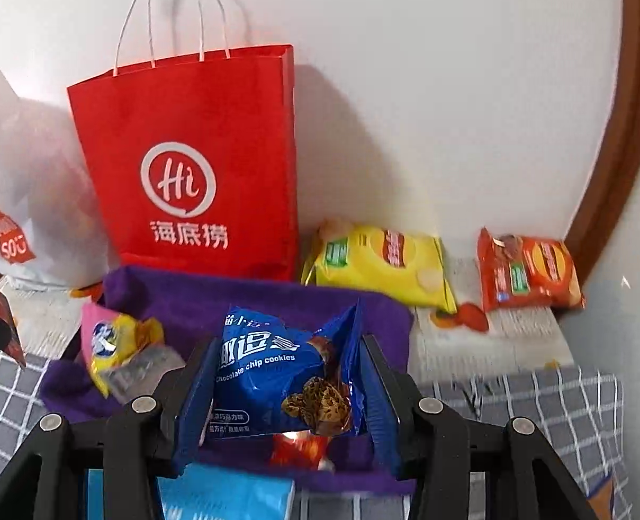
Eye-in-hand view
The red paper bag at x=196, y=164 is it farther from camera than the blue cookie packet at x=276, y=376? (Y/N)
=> Y.
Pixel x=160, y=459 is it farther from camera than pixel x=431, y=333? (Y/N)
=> N.
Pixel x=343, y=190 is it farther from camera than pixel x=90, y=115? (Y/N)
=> Y.
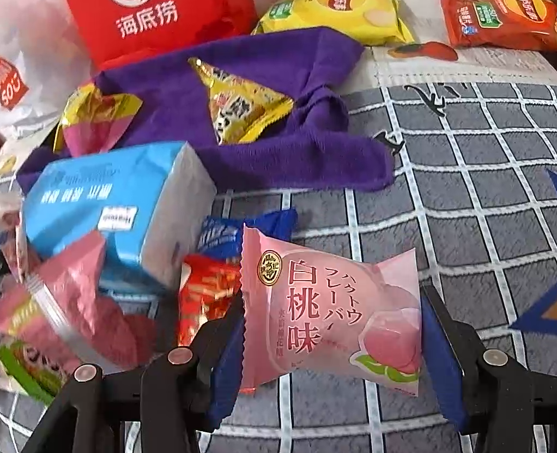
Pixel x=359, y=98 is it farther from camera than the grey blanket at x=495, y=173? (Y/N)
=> Y.
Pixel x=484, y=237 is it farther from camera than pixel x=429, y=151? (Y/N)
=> N.
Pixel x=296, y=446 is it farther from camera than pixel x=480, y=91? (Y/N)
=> N.
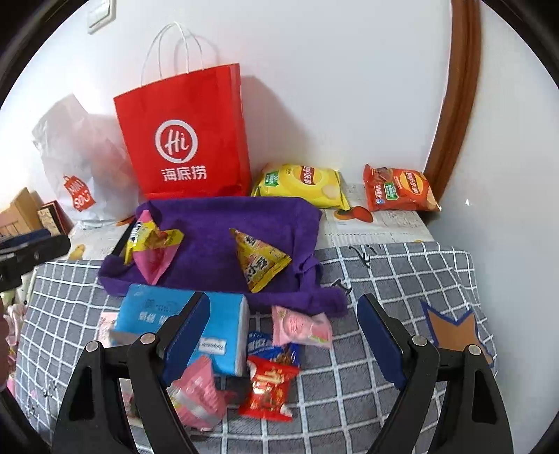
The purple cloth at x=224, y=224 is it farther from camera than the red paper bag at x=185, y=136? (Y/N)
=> Y.
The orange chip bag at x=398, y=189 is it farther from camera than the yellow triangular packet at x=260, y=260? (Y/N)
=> Y.
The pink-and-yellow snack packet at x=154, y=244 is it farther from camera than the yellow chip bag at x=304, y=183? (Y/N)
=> N.
